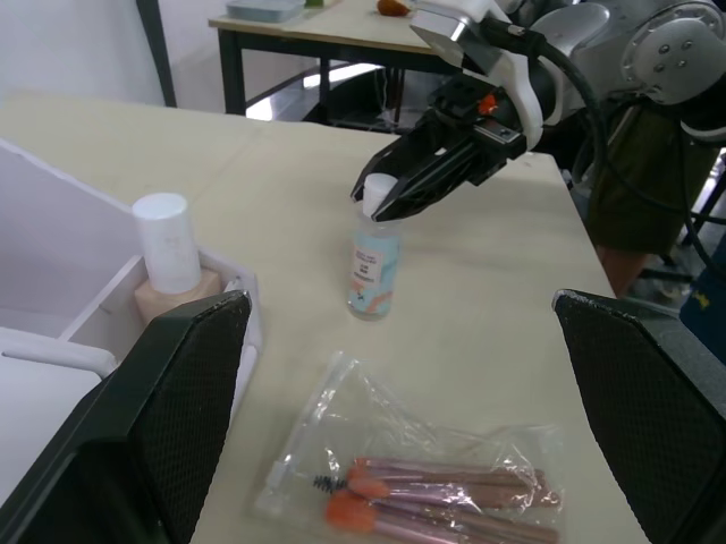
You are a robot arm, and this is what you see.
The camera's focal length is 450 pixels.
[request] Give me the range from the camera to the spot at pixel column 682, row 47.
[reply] 269 millimetres.
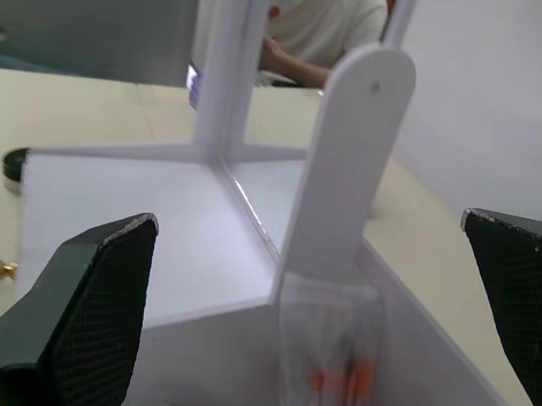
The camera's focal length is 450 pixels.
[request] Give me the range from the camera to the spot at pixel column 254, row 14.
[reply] 277 millimetres.
